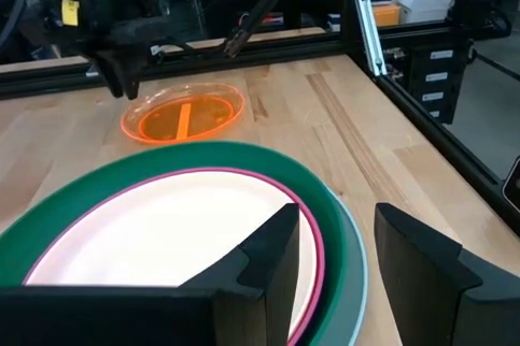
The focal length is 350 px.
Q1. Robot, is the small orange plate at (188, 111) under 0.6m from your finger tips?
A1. Yes

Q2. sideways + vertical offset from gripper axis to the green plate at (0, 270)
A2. Left: 0.217m; down: 0.098m

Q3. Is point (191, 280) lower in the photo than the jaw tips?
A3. Yes

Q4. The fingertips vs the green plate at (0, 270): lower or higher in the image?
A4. Higher

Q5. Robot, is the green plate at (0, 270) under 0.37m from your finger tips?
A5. Yes

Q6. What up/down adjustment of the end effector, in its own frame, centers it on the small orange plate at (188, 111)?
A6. Down: 0.049m

